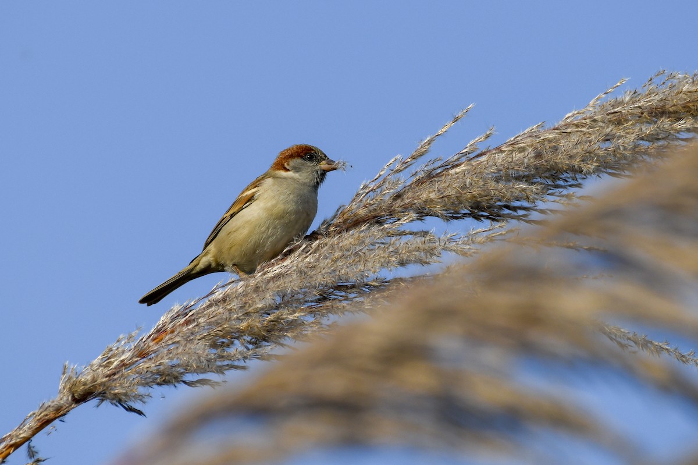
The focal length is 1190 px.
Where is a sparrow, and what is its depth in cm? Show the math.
Location: (259, 219)
Edge pixels: (148, 304), (328, 158)
Size in the image = sqrt((328 - 148)^2 + (304 - 158)^2) = 232 px
Physical size ≈ 12.0 cm
Depth = focal length * physical size / size in the image = 1190 * 12.0 / 232 = 61.6 cm
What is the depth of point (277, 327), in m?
0.379
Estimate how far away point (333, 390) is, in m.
0.259
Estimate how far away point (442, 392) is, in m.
0.258
